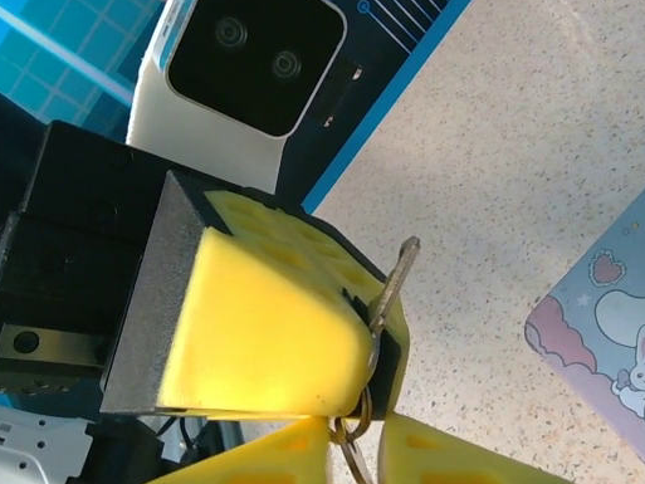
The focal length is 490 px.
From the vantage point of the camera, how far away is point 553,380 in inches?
11.35

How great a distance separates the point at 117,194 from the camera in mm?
130

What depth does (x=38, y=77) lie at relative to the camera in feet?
1.99

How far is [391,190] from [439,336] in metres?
0.21

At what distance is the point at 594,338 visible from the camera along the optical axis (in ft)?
0.67

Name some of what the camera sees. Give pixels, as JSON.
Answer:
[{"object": "key", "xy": [394, 283]}]

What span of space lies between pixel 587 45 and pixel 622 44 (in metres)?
0.04

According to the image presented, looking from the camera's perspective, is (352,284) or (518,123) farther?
(518,123)

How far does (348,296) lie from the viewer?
0.309ft

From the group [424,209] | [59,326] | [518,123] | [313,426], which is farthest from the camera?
[424,209]

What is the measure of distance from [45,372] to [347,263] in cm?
8.8

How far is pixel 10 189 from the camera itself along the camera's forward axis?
0.18m

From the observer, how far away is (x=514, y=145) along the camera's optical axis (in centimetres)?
42.8

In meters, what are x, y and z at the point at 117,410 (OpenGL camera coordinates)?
(-0.044, -0.036, -0.106)

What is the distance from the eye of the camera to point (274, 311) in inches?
3.34

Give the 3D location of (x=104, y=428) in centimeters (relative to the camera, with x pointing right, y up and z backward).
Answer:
(-19.2, -16.5, -43.7)

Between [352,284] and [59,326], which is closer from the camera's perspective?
[352,284]

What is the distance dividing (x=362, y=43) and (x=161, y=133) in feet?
2.05
